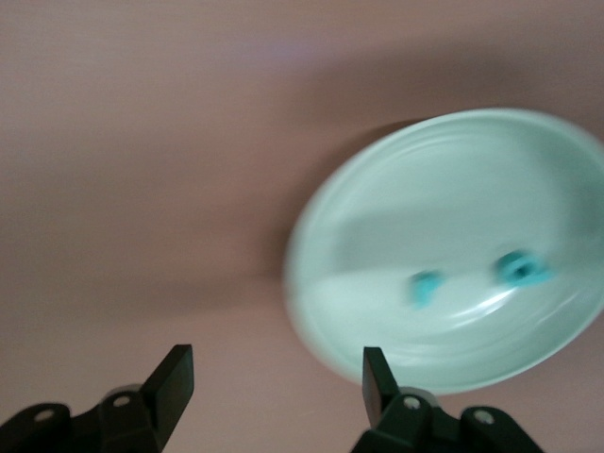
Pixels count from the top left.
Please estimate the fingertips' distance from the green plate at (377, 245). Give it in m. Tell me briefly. Right now, the green plate at (377, 245) is 0.105 m from the gripper tips.
